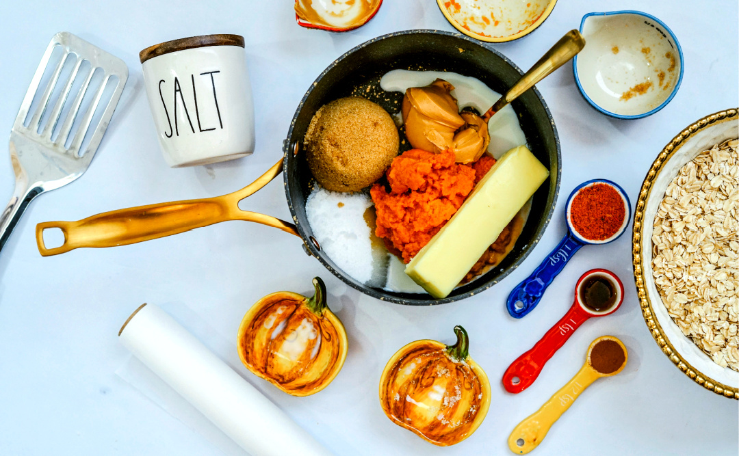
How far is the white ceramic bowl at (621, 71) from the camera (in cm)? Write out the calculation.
Opposite edges: (572, 63), (683, 63)
Physical size parallel to the image plane ≈ 8.4 cm
Size in pixels = 683 − 572 = 111 px
Focal length ≈ 880 px
Distance from the camera = focal length × physical size / size in pixels = 880 × 8.4 / 111 = 66.6 cm
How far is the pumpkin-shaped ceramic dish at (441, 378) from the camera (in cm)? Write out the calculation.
Opposite edges: (411, 342), (457, 443)
Physical size parallel to the image plane ≈ 8.2 cm
Size in pixels = √((457 − 411)² + (443 − 342)²) = 111 px
Distance from the camera = focal length × physical size / size in pixels = 880 × 8.2 / 111 = 65.0 cm
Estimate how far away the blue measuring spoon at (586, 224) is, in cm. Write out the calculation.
Opposite edges: (506, 302), (629, 199)
Physical size parallel to the image plane ≈ 12.0 cm
Size in pixels = √((629 − 506)² + (302 − 199)²) = 160 px
Distance from the camera = focal length × physical size / size in pixels = 880 × 12.0 / 160 = 66.0 cm
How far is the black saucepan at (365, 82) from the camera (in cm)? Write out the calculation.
Opposite edges: (282, 163), (560, 163)
Physical size parallel to the image plane ≈ 19.9 cm
Size in pixels = 560 − 282 = 278 px
Distance from the camera = focal length × physical size / size in pixels = 880 × 19.9 / 278 = 63.0 cm
